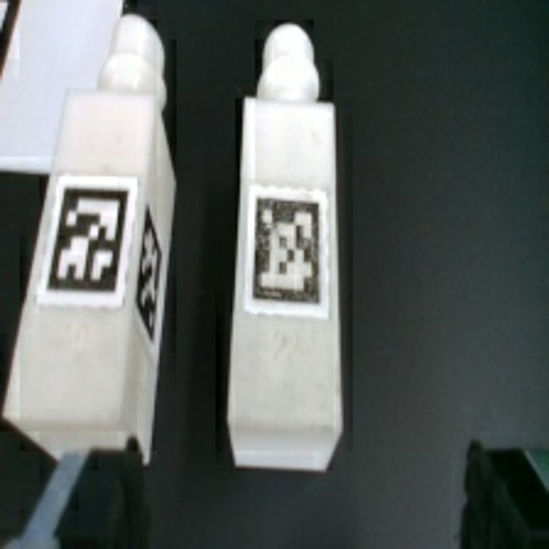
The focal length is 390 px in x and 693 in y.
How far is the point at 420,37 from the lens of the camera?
7.09 inches

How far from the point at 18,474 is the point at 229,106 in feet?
0.351

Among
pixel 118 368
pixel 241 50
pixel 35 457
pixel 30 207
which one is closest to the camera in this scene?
pixel 118 368

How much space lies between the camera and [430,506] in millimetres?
126

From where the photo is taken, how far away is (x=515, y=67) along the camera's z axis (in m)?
0.178

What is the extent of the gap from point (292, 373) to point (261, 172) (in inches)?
1.53

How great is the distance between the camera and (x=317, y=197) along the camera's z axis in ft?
0.393

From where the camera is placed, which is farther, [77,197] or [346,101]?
[346,101]

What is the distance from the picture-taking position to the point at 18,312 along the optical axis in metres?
0.139

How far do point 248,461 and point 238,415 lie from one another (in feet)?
0.078

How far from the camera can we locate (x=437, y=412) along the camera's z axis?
13.4 centimetres

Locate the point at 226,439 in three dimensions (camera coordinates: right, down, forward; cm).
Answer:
(-1.7, 3.2, 12.9)

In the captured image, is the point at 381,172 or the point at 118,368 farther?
the point at 381,172

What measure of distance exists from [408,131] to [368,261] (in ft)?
0.135

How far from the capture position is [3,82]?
164 mm

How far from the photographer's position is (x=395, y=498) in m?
0.126

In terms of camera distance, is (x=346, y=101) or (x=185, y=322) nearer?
(x=185, y=322)

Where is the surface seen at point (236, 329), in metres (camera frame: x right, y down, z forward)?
(-0.012, 0.009, 0.107)

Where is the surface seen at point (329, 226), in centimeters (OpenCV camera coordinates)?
(1.6, -0.7, 11.7)

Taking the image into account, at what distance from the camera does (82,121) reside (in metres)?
0.125

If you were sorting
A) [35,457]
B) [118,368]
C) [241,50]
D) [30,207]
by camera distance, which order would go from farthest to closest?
[241,50]
[30,207]
[35,457]
[118,368]

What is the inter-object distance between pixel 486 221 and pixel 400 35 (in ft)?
0.204
